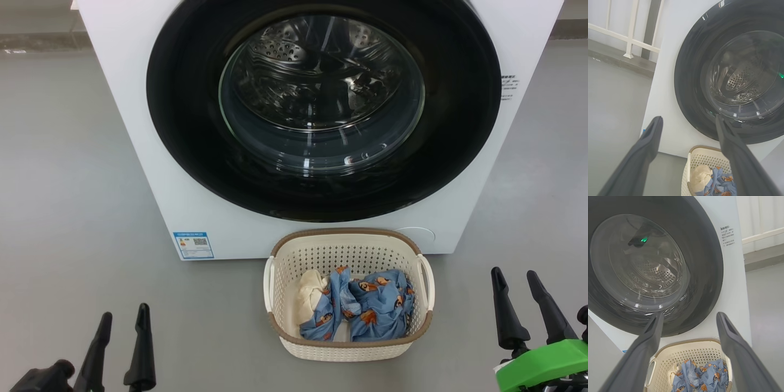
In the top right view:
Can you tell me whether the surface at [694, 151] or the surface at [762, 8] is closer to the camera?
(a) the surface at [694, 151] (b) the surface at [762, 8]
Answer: (b)
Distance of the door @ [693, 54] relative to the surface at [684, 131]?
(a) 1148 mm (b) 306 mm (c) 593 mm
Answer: (b)
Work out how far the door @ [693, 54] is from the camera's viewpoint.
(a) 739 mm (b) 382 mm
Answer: (b)
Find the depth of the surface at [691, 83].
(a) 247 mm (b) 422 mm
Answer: (b)
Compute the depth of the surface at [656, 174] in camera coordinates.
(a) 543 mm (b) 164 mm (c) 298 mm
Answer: (a)
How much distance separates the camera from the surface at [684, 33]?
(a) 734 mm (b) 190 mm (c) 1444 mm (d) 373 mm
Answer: (d)
